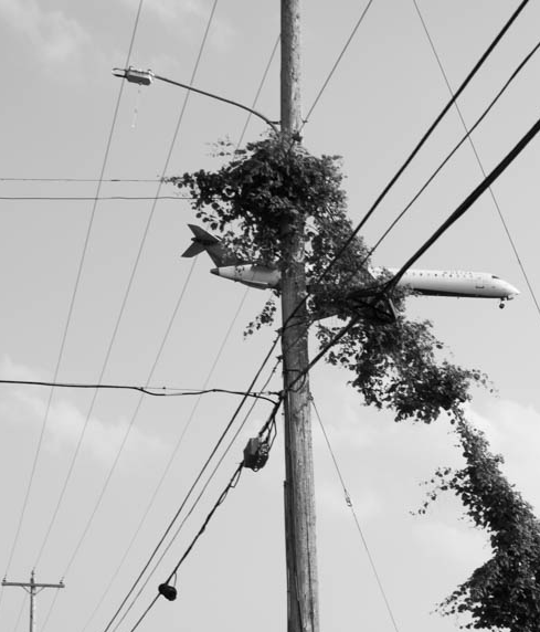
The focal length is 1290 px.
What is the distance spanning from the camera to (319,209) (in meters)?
16.1

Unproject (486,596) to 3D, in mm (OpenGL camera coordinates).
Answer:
(3454, -4472, -20228)

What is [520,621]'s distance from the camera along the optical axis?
2037 cm

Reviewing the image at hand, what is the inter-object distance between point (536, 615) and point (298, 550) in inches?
303

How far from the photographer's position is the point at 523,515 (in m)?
20.2

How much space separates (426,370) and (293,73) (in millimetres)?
4400

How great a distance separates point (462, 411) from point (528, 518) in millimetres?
2634

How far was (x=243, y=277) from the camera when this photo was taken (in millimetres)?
17737

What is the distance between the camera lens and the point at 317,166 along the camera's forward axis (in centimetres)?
1591

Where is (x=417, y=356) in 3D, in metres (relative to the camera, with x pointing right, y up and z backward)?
(2.00, -0.55, -17.29)

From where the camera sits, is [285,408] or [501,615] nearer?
[285,408]

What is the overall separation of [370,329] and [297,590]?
13.0 ft

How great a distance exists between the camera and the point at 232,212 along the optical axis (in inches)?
643

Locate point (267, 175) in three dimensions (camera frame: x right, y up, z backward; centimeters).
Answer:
(-2, 170, -1575)

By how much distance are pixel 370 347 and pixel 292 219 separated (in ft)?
6.96

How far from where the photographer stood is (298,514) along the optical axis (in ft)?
46.8

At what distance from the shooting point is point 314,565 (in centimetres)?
1416

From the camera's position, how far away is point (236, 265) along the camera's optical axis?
1673cm

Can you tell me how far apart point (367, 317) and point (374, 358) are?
5.79 feet
